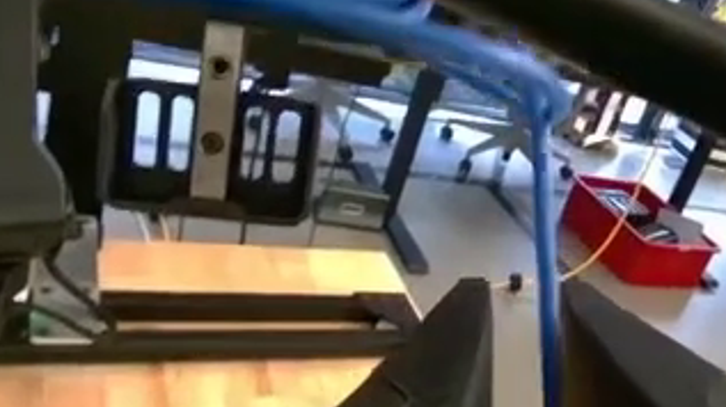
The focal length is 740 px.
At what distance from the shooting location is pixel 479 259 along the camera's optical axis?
2.703 metres

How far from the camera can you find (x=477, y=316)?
91mm

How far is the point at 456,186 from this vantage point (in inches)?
127.58

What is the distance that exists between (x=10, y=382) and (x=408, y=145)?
2186 mm

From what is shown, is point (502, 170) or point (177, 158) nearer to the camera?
point (177, 158)

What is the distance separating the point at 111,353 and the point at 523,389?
1.639 m

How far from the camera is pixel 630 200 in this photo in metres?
3.073

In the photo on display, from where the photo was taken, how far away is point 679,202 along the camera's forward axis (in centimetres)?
321.7

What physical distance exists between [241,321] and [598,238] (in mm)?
2450

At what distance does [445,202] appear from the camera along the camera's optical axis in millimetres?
3061

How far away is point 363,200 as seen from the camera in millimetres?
2716

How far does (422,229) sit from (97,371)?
2212 millimetres

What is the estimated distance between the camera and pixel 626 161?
12.293ft

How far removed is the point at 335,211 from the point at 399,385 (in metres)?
2.597

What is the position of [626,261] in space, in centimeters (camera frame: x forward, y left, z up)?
(279.8, -103.2, -22.9)

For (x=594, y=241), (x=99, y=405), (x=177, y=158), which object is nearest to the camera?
(x=177, y=158)

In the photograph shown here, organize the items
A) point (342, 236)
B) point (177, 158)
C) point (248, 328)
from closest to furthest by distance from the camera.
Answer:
point (177, 158) → point (248, 328) → point (342, 236)

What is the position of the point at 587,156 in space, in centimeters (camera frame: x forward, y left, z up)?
(369.5, -115.8, 24.2)

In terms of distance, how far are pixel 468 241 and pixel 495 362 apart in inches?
28.10

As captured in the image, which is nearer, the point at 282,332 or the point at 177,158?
the point at 177,158

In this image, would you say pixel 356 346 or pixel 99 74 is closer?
pixel 356 346

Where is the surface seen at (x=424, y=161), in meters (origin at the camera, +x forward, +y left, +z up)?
(3.388, -0.292, 0.196)

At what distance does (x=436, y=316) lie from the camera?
0.301 ft
